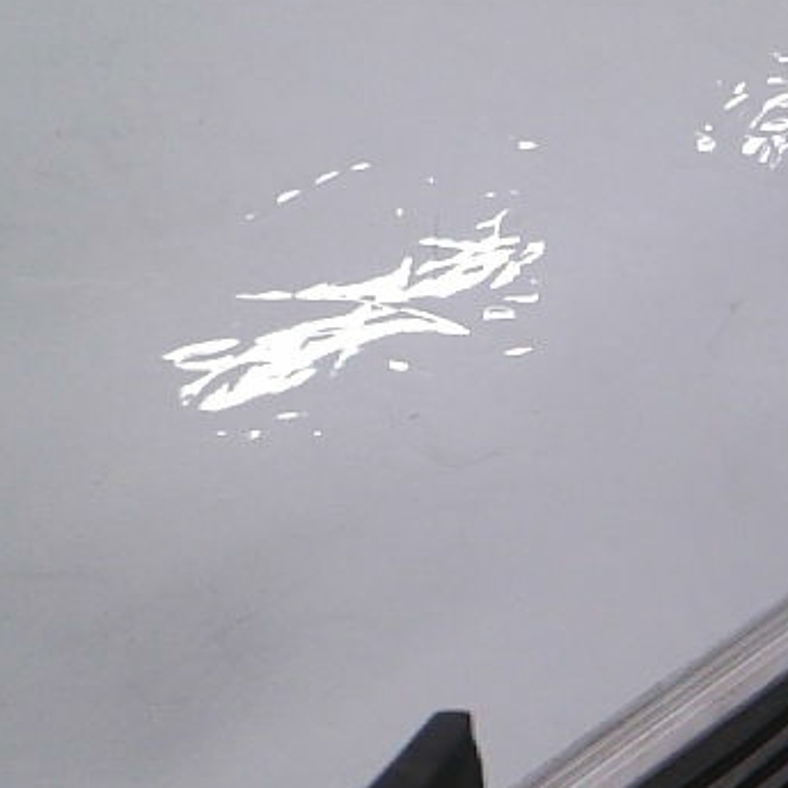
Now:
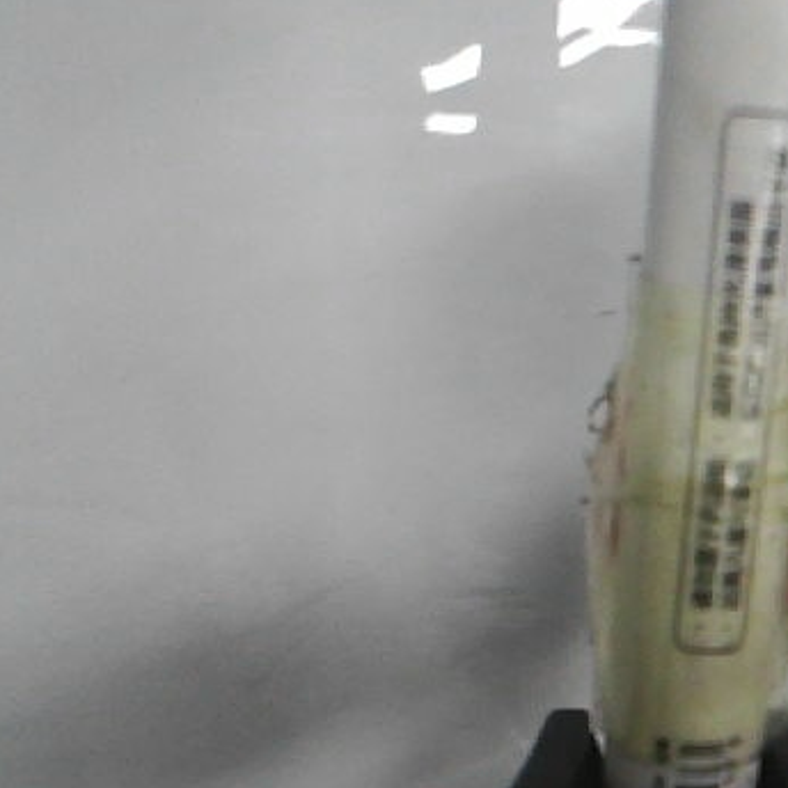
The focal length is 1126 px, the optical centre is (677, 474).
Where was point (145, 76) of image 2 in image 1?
[107, 304]
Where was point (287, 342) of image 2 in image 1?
[201, 453]
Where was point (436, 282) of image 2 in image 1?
[292, 407]
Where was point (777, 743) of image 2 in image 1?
on the gripper
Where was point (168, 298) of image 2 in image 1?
[125, 434]
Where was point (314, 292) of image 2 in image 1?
[216, 420]
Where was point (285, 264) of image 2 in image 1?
[197, 405]
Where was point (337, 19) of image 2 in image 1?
[219, 261]
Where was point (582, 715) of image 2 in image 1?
on the gripper
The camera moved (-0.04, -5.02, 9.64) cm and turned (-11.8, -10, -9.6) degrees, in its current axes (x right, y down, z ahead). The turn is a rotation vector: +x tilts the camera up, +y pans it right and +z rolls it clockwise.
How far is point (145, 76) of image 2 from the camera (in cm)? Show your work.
In image 1: (107, 304)
Lens distortion: small
Without the rotation = (107, 304) rotated by (11.8, 10, 9.6) degrees = (364, -1)
Disparity in x = 364 - 145 = 219 px
Pixels from centre = 364 - 677 = -313 px
Depth = (focal length · move right - pixels from centre · move ahead) / disparity = (1126 · (-0.04) - (-313) · 9.64) / 219 = (-45.04 - (-3017.32)) / 219 = 2972.28 / 219 = 13.6 cm
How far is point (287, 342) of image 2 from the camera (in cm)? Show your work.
In image 1: (201, 453)
Lens distortion: small
Without the rotation = (201, 453) rotated by (11.8, 10, 9.6) degrees = (436, 163)
Disparity in y = 163 - 342 = -179 px
Pixels from centre = 163 - 474 = -311 px
Depth = (focal length · move down - pixels from centre · move ahead) / disparity = (1126 · (-5.02) - (-311) · 9.64) / (-179) = (-5652.52 - (-2998.04)) / (-179) = -2654.48 / (-179) = 14.8 cm
